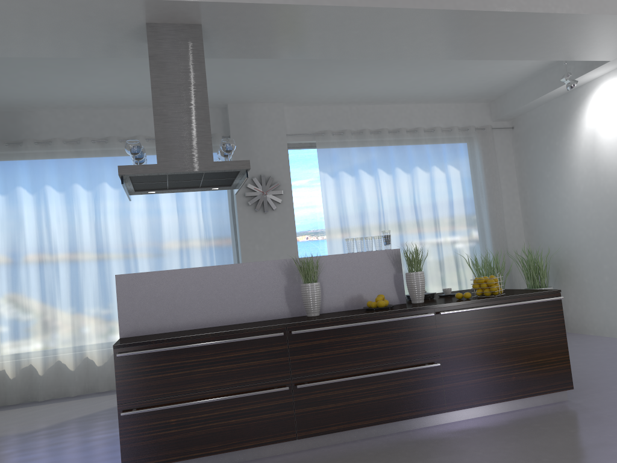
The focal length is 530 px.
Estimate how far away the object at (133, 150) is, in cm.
412.5
